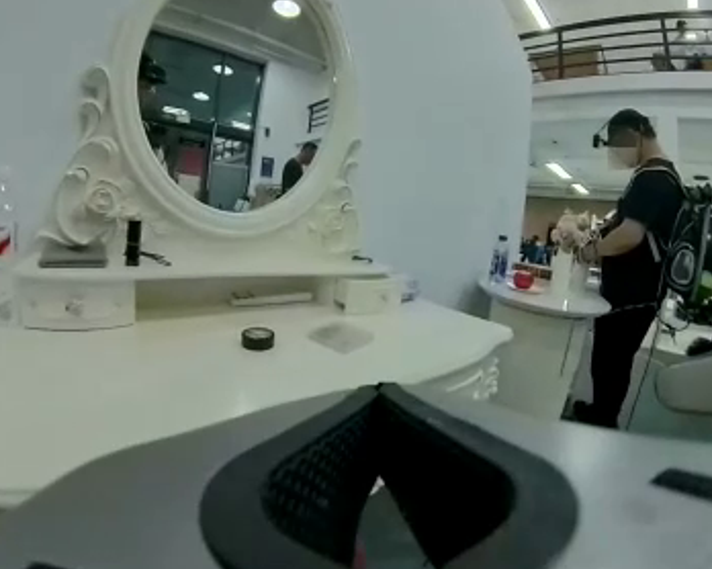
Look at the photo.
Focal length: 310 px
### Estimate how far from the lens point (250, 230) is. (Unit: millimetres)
About 633 millimetres.

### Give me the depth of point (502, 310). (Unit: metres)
About 1.153 metres.

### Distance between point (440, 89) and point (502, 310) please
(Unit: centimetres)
About 86.1 centimetres.

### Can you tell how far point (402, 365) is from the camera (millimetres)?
About 464 millimetres.

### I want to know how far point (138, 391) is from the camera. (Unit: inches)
About 11.8 inches.

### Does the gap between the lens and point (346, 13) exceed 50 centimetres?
Yes.

